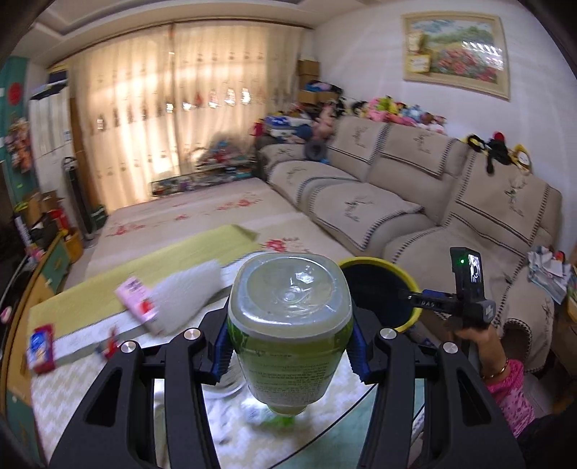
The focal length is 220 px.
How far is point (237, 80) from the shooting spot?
7.206ft

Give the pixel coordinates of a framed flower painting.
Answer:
[456, 54]

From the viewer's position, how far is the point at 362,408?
8.33 inches

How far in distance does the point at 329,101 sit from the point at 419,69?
116.8cm

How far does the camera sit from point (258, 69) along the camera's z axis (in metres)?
2.198

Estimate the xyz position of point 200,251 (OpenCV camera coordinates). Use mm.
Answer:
(-190, 29, 464)

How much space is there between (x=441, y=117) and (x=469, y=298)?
67.47 inches

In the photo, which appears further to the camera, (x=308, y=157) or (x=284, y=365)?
(x=308, y=157)

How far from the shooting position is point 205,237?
0.497 m

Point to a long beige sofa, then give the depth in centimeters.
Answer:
[415,188], 136.2 centimeters

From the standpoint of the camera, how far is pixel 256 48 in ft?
6.592

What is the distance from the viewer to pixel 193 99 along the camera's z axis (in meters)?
2.115

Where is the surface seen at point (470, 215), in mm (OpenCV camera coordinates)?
(1106, -134, 996)

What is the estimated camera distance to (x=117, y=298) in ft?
1.104

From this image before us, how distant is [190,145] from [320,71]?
197.3 centimetres

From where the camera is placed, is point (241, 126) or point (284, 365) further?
point (241, 126)

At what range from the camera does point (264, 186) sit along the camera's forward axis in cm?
229.7

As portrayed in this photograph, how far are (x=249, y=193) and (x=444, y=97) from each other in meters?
2.006

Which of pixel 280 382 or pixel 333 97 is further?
pixel 333 97
